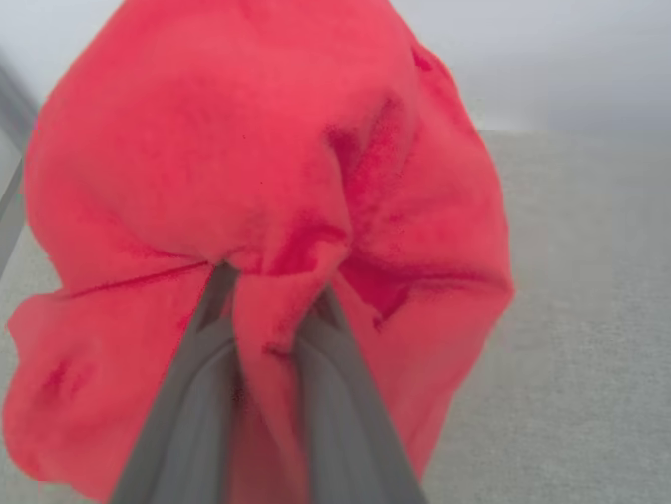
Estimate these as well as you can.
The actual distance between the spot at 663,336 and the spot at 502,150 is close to 15.9 centimeters.
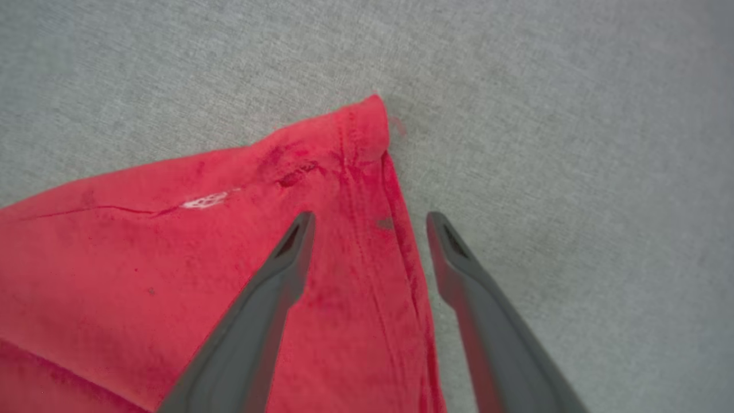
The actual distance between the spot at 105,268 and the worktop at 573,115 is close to 23.6 centimeters.
